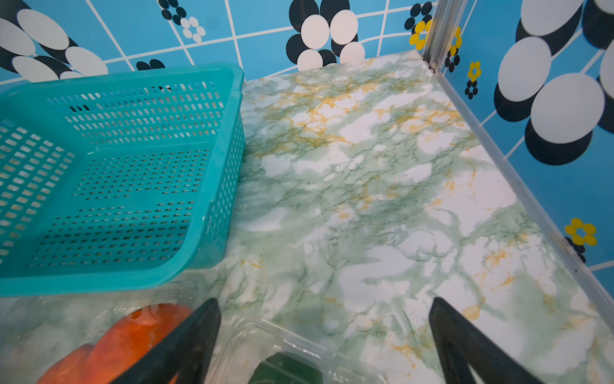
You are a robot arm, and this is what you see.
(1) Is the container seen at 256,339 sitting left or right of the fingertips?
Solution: Left, no doubt.
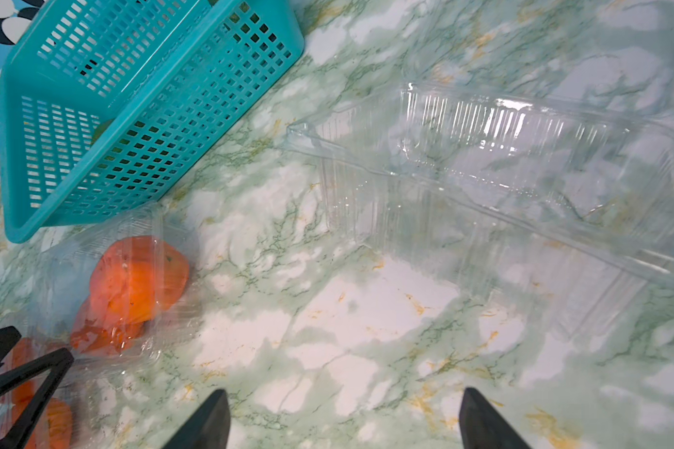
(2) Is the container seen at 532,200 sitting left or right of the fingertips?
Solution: Right, no doubt.
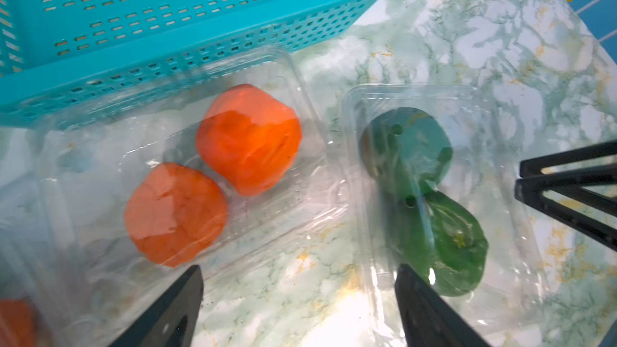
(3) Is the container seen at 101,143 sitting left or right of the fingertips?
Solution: Left, no doubt.
